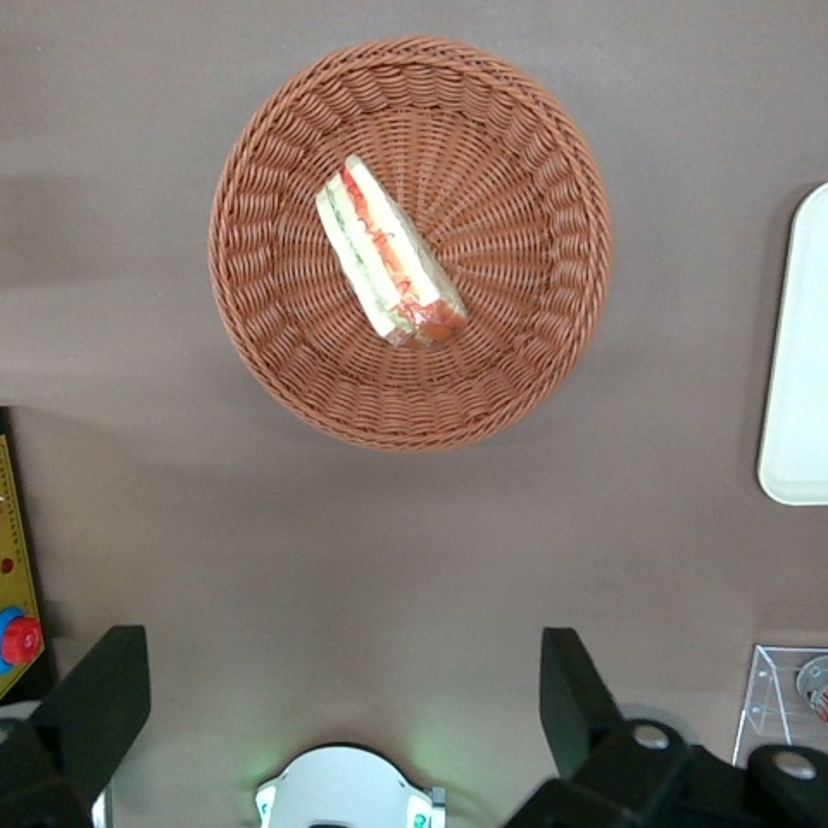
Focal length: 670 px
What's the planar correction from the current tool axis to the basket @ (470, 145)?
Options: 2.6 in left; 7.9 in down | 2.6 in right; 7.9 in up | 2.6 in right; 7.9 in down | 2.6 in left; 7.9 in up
2.6 in right; 7.9 in up
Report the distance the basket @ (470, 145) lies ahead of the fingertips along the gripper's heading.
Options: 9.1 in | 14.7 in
14.7 in
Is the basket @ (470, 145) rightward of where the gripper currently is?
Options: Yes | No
Yes
